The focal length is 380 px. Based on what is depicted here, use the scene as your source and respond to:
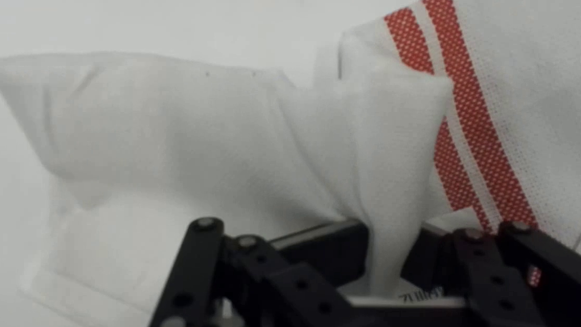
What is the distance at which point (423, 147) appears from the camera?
0.448 ft

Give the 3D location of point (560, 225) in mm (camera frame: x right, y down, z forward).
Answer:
(104, 24, 149)

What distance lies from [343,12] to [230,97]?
6.2 centimetres

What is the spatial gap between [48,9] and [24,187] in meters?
0.102

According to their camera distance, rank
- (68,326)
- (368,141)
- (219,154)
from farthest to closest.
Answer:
(68,326) > (219,154) > (368,141)

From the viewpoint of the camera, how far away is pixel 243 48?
0.183m

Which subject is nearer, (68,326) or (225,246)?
(225,246)

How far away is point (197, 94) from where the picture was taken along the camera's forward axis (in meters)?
0.164

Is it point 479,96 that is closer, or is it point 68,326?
point 479,96

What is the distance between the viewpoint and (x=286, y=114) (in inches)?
6.06

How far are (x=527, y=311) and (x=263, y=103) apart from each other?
11.2cm

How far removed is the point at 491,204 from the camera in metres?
0.157

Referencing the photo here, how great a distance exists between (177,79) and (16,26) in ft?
0.401

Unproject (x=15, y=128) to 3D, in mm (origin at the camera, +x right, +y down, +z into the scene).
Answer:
(-161, -20, 223)

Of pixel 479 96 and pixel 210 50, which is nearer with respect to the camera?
pixel 479 96

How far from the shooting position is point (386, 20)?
0.161 meters

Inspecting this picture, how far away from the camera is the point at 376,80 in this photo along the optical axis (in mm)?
139

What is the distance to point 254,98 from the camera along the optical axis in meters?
0.159

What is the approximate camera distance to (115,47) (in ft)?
0.655

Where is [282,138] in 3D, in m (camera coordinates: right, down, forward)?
(-0.003, -0.010, 0.156)

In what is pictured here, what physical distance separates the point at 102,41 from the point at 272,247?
15.6 cm

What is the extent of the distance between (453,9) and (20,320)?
29.6 cm

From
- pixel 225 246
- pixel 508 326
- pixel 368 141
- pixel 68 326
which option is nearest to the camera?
pixel 508 326
